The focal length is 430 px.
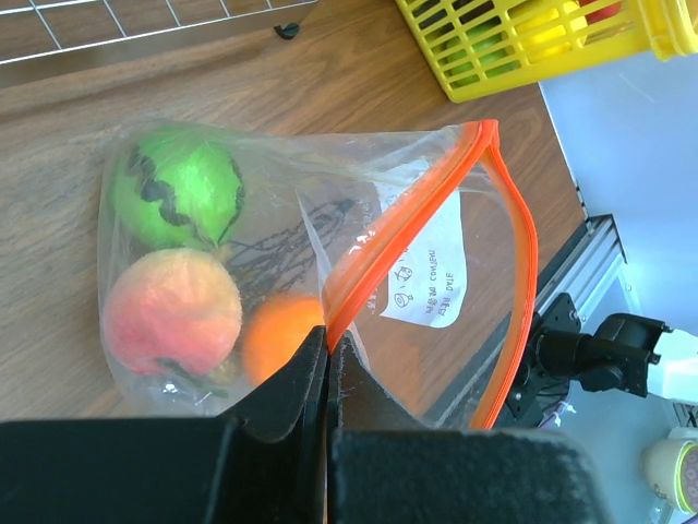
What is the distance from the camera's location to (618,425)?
0.724 m

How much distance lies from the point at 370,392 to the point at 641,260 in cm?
80.5

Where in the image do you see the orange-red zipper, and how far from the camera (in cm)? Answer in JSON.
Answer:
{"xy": [409, 229], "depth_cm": 13.6}

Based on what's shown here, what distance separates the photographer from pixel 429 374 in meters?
0.480

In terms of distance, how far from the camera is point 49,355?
28.1cm

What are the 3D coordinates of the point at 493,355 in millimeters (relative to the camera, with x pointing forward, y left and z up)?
(543, -176, -115)

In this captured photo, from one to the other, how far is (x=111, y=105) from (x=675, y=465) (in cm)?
93.1

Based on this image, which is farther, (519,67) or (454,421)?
(454,421)

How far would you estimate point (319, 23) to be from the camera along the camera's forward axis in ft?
1.336

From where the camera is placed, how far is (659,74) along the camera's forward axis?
568 mm

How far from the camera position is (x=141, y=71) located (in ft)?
1.038

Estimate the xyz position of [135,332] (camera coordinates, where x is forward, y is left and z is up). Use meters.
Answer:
(0.219, 0.114, -0.035)

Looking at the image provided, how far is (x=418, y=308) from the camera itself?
0.261 meters

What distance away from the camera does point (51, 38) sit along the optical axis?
0.286 meters

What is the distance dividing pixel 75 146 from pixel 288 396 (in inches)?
11.57

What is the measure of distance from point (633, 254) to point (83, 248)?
31.69 inches

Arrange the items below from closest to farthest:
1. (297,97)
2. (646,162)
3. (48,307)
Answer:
(48,307) → (297,97) → (646,162)

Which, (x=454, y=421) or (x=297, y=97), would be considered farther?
(x=454, y=421)
